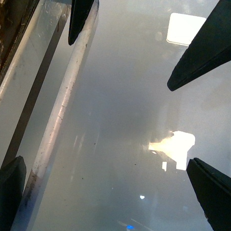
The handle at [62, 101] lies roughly 38 millimeters from the fingertips.
